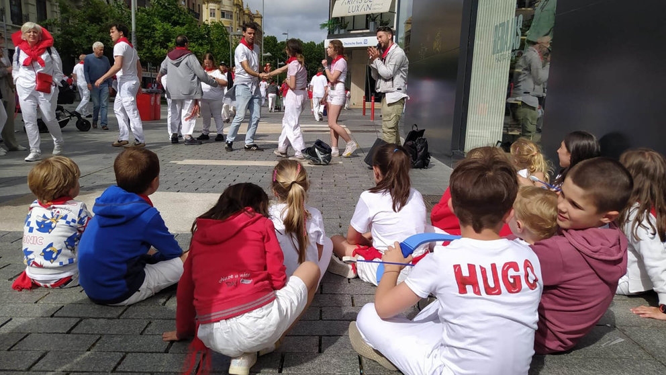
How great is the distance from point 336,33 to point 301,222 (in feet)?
129

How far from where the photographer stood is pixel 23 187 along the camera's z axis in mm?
6375

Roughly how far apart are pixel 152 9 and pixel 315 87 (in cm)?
3222

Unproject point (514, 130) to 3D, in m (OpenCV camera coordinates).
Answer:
(2.48, -0.78, 7.10)

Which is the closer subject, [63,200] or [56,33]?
[63,200]

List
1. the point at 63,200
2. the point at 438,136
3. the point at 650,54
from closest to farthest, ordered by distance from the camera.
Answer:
the point at 63,200 → the point at 650,54 → the point at 438,136

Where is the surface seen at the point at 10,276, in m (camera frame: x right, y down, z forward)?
(-2.22, 0.61, 3.58)

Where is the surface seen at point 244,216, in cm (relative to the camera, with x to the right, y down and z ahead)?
(-43, 14, 250)

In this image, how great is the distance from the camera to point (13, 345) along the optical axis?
268 centimetres

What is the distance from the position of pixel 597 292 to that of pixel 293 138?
687cm

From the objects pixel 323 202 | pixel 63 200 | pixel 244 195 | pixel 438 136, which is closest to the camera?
pixel 244 195

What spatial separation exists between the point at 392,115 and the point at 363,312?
19.0 ft

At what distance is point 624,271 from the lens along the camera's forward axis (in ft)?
8.18

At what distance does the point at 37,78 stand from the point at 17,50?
578mm

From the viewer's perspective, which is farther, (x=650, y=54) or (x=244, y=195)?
(x=650, y=54)

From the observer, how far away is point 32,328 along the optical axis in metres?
2.86

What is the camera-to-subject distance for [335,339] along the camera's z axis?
2.81 metres

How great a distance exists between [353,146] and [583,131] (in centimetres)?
532

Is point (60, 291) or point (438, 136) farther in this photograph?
point (438, 136)

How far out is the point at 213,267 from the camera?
2.39 metres

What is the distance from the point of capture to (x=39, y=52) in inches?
307

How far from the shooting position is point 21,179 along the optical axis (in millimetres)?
6867

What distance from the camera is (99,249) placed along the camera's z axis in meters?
2.95
